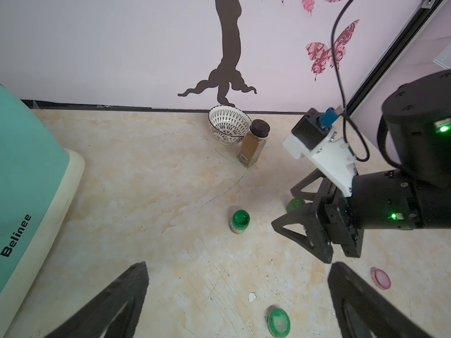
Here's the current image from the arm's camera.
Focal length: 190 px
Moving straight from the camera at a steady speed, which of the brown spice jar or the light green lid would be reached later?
the brown spice jar

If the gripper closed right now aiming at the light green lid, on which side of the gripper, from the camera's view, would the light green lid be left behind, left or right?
right

